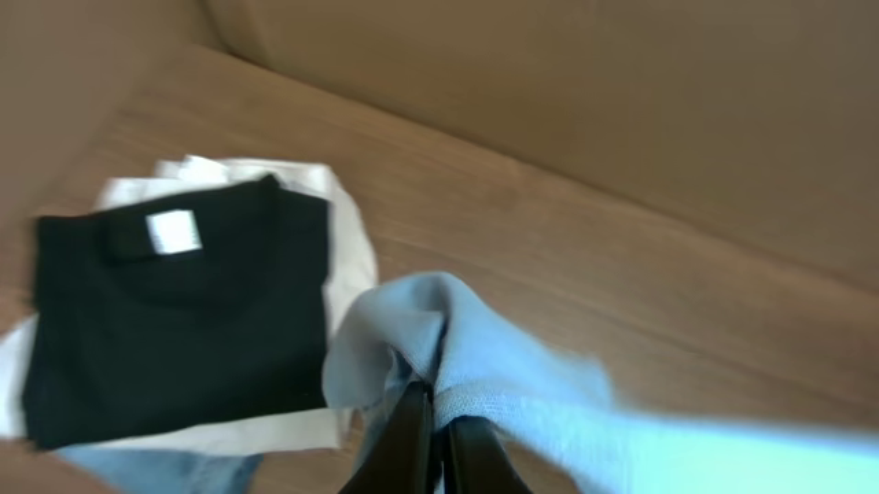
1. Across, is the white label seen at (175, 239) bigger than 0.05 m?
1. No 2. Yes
1. No
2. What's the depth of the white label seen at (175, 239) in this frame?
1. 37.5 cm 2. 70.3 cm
1. 37.5 cm
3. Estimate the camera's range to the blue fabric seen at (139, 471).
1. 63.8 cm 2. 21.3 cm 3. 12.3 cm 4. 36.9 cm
4. 36.9 cm
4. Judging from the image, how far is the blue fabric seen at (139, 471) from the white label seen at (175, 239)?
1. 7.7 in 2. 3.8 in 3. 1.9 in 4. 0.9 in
1. 7.7 in
